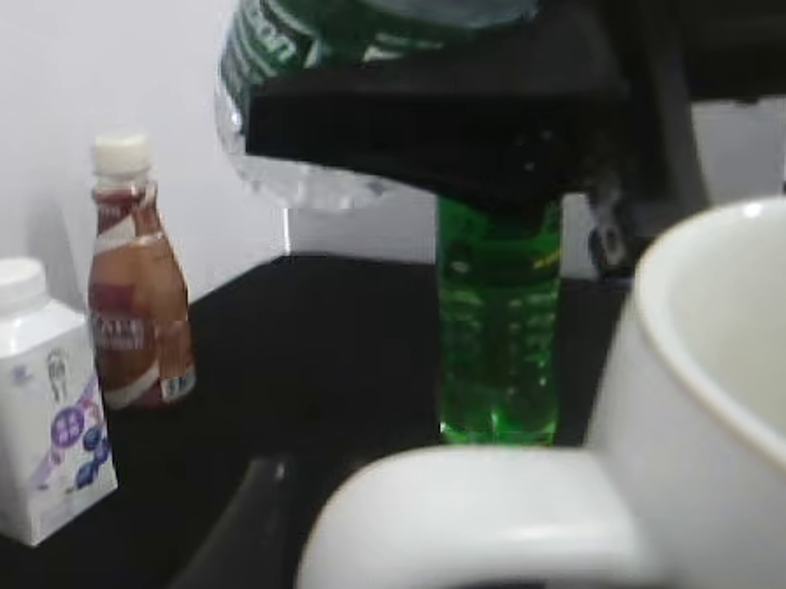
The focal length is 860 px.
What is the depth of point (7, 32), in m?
0.469
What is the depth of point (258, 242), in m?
0.709
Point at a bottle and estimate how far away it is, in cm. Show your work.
Location: (135, 290)
Opposite edges: (120, 134), (149, 405)
Size in pixels = sqrt((149 - 120)**2 + (405 - 134)**2) = 273 px
True size ~ 13.3 cm
Depth = focal length * true size / size in pixels = 860 * 13.3 / 273 = 41.9 cm
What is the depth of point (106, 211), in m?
0.418
